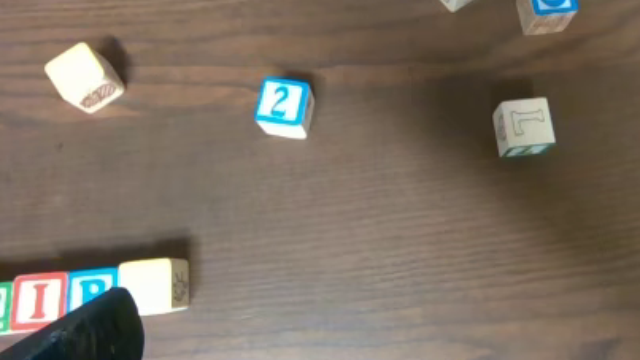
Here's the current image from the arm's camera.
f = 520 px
> Does the pale end cube at (523,121) lie on the left-hand or right-hand side of the gripper?
Right.
> Estimate the distance between the fingertips and the pale block at (151,278). No need to be exact.
25 cm.
> how far do the fingers have to go forward to get to the pale end cube at (523,121)
No need to be exact.
23 cm.
